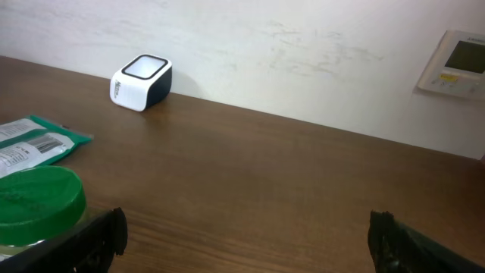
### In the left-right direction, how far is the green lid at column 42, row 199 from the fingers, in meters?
About 0.156 m left, I think.

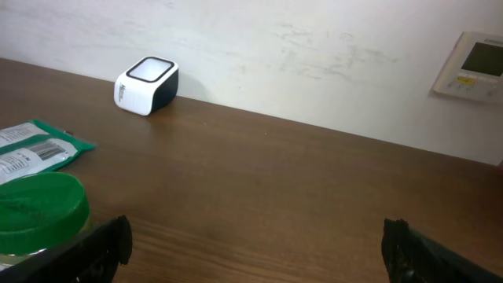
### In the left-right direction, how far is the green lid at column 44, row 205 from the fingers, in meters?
About 0.157 m left, I think.

